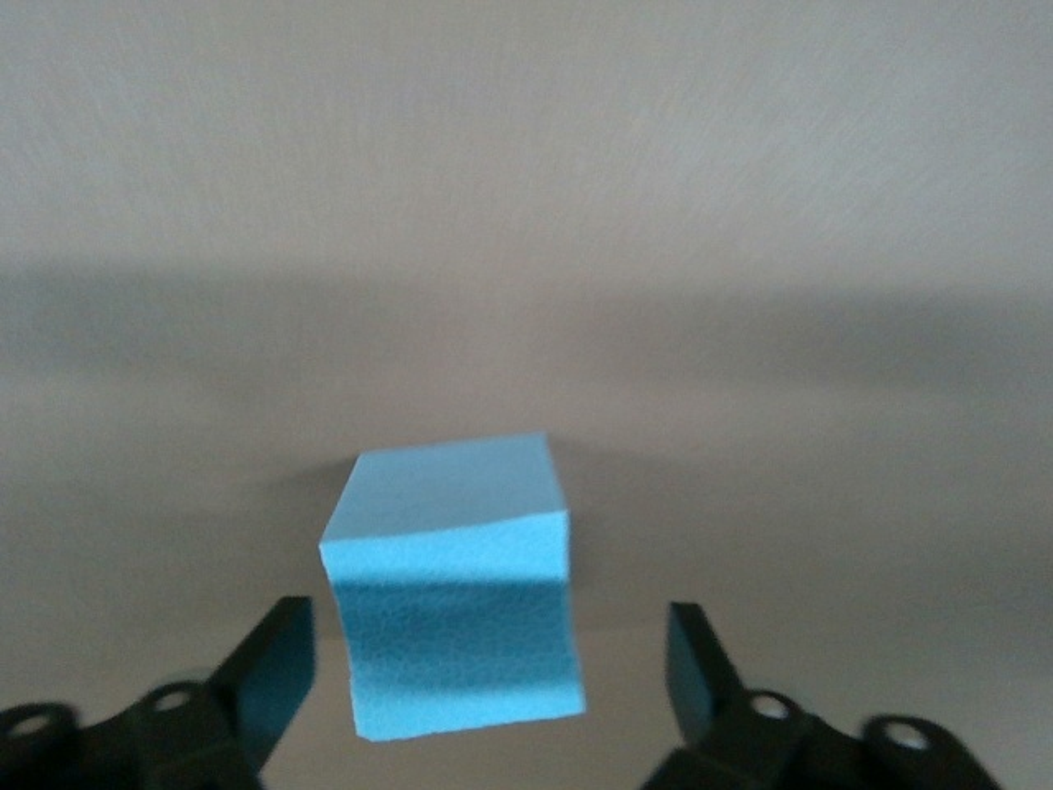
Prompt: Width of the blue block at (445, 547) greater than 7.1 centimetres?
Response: No

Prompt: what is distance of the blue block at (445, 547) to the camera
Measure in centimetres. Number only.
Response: 15

